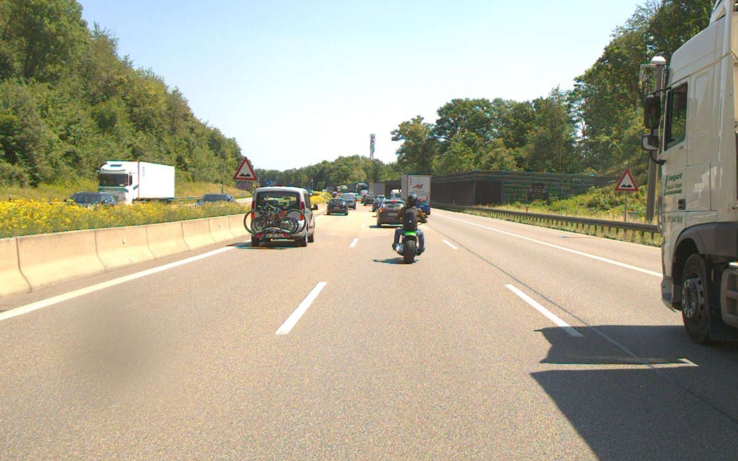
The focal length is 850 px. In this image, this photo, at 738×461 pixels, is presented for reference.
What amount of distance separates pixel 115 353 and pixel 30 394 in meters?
1.72

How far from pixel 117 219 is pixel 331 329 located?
11112 millimetres

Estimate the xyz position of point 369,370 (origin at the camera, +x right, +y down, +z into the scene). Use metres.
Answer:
(0.01, 1.22, 7.82)

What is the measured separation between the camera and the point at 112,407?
6.39 meters

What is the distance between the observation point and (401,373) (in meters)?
7.64

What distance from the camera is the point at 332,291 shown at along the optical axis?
14.2m

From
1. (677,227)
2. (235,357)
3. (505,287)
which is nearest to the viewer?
(235,357)

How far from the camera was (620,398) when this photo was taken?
22.0 feet

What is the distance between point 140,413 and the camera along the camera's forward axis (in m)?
6.23

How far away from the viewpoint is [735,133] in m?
8.21

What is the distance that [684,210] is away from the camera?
989 centimetres

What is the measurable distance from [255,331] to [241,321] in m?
0.76

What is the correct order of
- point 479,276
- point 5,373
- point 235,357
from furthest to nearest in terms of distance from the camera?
point 479,276, point 235,357, point 5,373

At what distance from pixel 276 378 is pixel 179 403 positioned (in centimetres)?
114

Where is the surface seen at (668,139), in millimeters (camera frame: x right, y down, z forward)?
(3625, -1049, 10057)

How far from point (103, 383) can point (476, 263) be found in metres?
14.4

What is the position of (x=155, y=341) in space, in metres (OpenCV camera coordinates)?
(-2.28, 1.13, 9.30)

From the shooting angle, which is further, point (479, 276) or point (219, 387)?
point (479, 276)

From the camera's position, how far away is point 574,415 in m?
6.17

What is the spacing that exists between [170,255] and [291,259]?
303 cm

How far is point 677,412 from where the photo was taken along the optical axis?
6196 millimetres

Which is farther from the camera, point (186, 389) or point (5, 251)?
point (5, 251)

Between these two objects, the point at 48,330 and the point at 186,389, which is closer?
the point at 186,389
